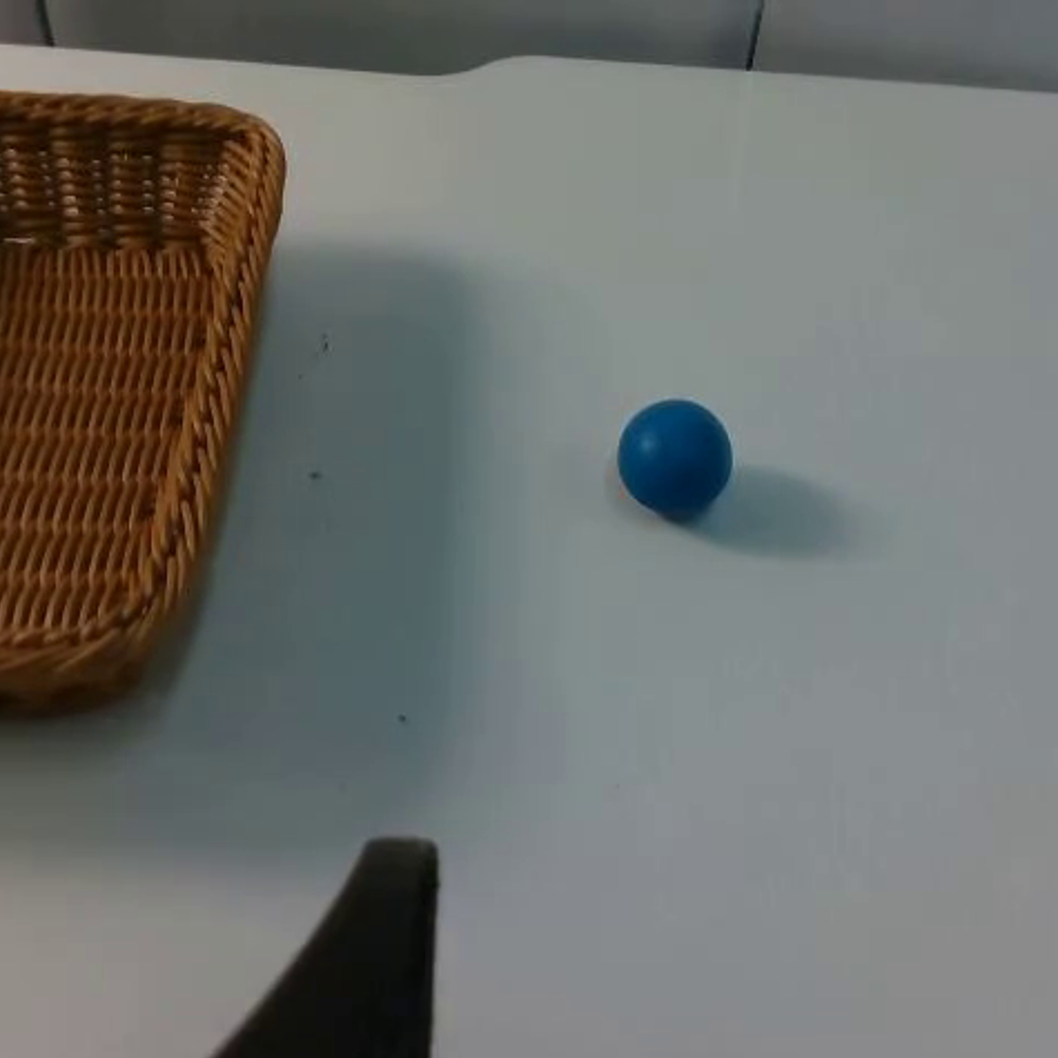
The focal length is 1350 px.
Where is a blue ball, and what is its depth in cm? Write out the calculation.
Pixel: (673, 457)
Opposite edges: (628, 420), (720, 493)
Size in the image = √((720 - 628)² + (493 - 420)²) = 117 px
Physical size ≈ 4.4 cm
Distance = focal length × physical size / size in the image = 1350 × 4.4 / 117 = 50.8 cm
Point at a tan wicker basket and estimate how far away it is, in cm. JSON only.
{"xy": [7, 379], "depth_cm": 52.8}
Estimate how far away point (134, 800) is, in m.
0.426
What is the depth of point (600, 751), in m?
0.445
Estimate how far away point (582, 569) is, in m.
0.491
